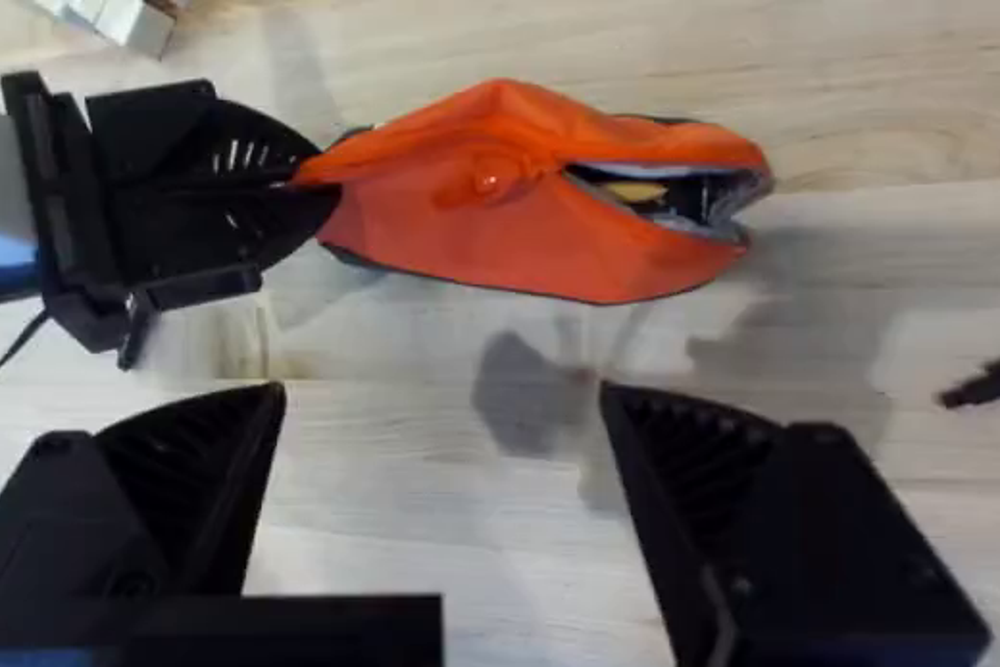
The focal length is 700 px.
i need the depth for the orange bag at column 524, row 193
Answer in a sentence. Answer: Looking through the camera, the orange bag at column 524, row 193 is about 0.30 meters away.
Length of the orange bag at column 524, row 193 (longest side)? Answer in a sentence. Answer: Measured along its longest side, the orange bag at column 524, row 193 is about 0.19 meters.
